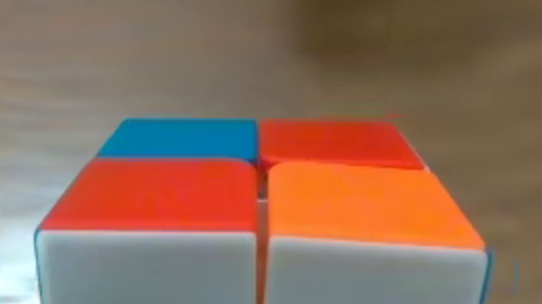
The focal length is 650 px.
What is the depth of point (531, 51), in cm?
19.3
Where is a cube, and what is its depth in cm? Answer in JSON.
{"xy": [375, 249], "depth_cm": 7.4}
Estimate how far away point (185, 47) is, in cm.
19.8
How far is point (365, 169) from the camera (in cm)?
9.5
